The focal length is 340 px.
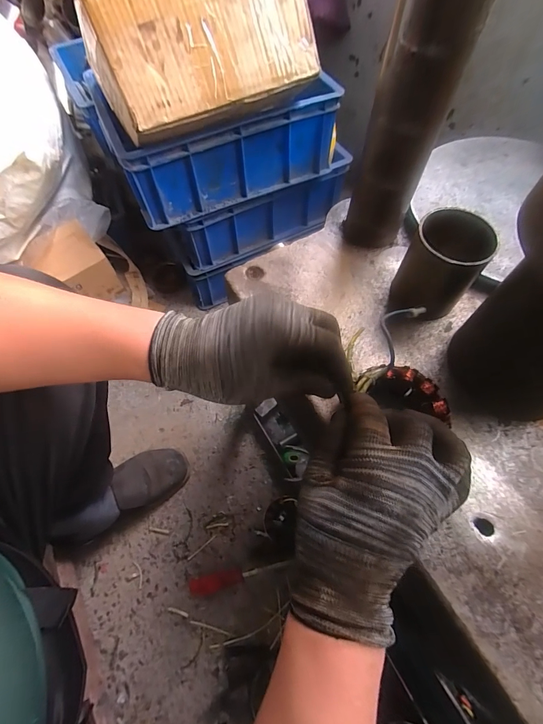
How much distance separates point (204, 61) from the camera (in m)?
0.450

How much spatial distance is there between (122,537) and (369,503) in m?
0.632

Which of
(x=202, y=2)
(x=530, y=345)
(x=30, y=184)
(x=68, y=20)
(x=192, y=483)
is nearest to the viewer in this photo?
(x=530, y=345)

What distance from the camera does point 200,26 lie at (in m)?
0.432

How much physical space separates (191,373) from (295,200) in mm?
620

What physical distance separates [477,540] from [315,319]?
0.218m

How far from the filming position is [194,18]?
0.429 metres

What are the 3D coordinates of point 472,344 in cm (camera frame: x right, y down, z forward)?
(19.4, -1.7, 32.8)

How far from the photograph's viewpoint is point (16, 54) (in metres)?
0.800

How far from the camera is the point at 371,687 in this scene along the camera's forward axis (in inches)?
7.87

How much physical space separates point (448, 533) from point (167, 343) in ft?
0.876

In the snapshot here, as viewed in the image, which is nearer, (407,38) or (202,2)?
(407,38)

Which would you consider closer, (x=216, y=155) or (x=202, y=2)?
(x=202, y=2)

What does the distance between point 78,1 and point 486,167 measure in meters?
0.543

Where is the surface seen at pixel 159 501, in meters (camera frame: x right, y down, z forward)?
(-0.226, 0.283, 0.691)

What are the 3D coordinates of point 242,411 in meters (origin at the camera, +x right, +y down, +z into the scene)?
(-0.067, 0.112, 0.774)

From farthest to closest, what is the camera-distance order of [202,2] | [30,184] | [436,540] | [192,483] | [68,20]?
[68,20] > [192,483] > [30,184] > [202,2] > [436,540]

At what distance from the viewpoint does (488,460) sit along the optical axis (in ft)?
0.979

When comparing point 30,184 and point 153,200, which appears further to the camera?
point 153,200

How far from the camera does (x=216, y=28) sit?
0.440 meters

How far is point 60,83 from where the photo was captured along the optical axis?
40.04 inches

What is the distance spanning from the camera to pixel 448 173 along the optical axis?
1.450 ft

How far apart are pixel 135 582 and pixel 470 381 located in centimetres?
66.8
